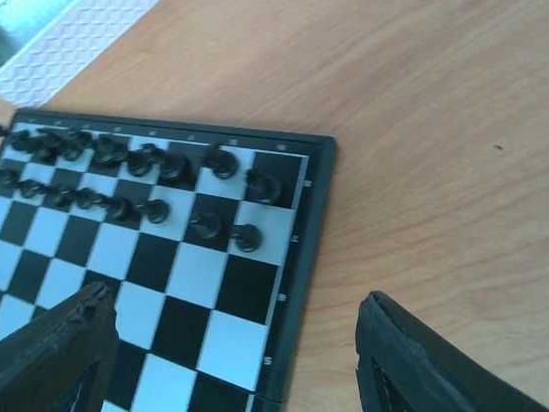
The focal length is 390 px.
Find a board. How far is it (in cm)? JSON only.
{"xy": [209, 309], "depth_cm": 21.5}
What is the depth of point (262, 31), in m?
0.289
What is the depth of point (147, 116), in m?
0.302
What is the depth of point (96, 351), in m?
0.082
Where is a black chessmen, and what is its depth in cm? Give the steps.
Location: (247, 235)
Opposite edges: (233, 238), (262, 238)
Size in the image = 262 - 233 = 29 px
Physical size ≈ 1.6 cm
Distance from the camera = focal length · physical size / size in the image = 390 · 1.6 / 29 = 21.5 cm
